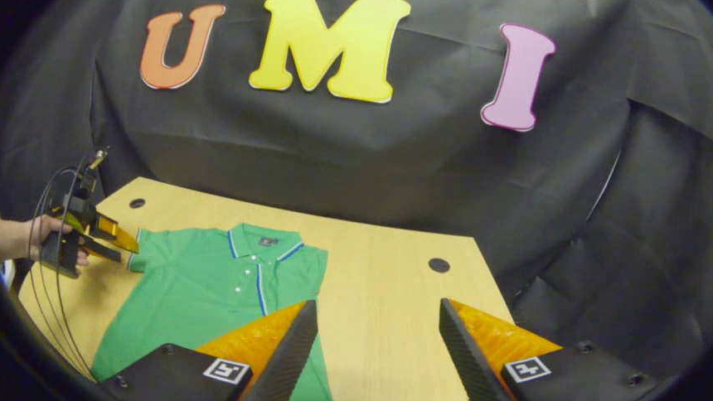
**Give the depth of the black cloth wall seen at (374, 158) relative to the camera.**
About 635 millimetres

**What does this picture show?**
A green polo shirt lies spread out in front of a black backdrop with the letters U, M and I, while a hand holds a gripper device at the left and another gripper's jaws reach in from the bottom.

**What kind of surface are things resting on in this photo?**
They are resting on a light wood-coloured tabletop.

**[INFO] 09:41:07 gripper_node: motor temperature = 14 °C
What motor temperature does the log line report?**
14 °C

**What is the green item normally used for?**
It is normally worn on the upper body as clothing.

